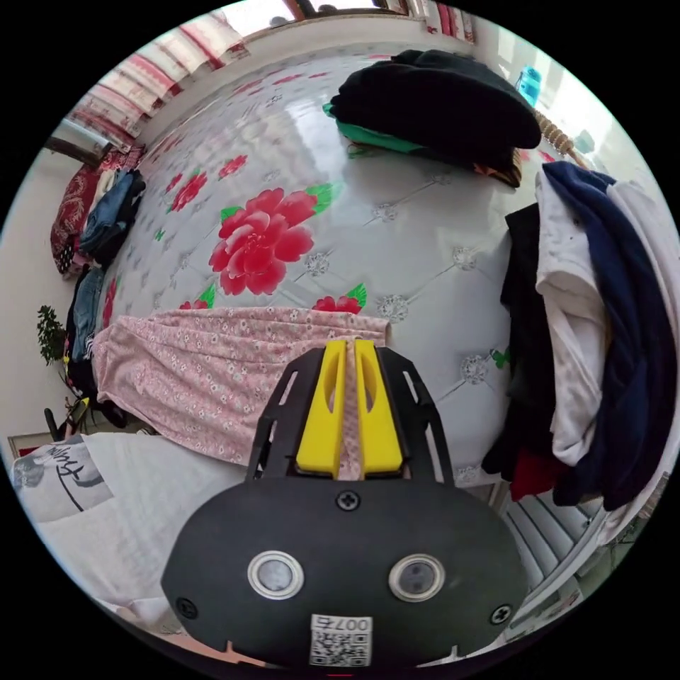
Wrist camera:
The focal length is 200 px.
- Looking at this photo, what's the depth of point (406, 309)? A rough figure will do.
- Looks like 228 millimetres.
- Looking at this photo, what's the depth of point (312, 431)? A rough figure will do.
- Looks like 70 millimetres.
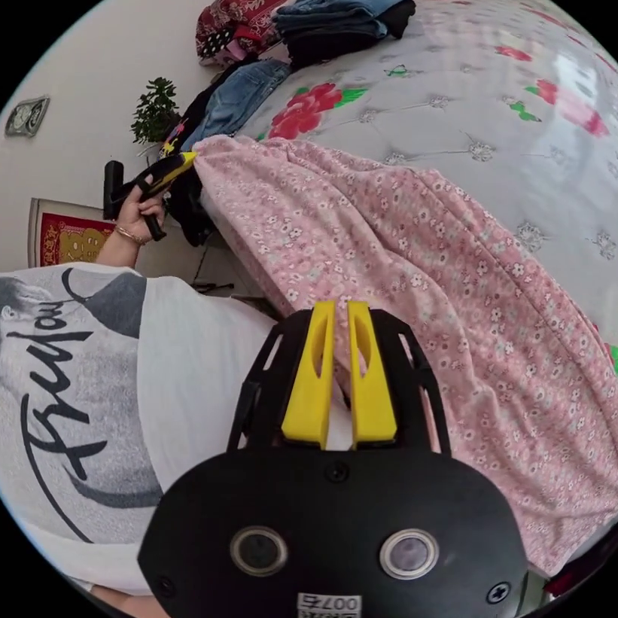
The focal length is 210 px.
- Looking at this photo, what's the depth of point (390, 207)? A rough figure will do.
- Looks like 196 millimetres.
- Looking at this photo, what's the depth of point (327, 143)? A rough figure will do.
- Looks like 298 millimetres.
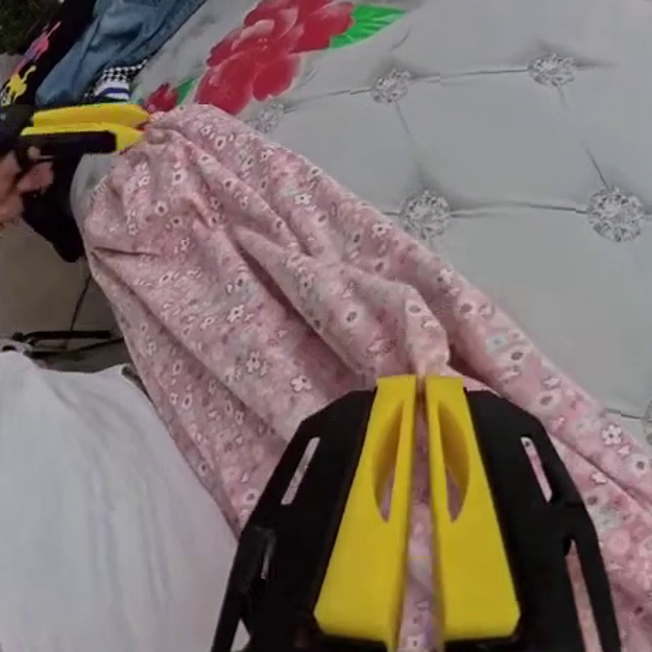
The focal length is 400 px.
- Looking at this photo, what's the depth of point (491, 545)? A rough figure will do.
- Looks like 61 millimetres.
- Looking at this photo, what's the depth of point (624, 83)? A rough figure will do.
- Looks like 192 millimetres.
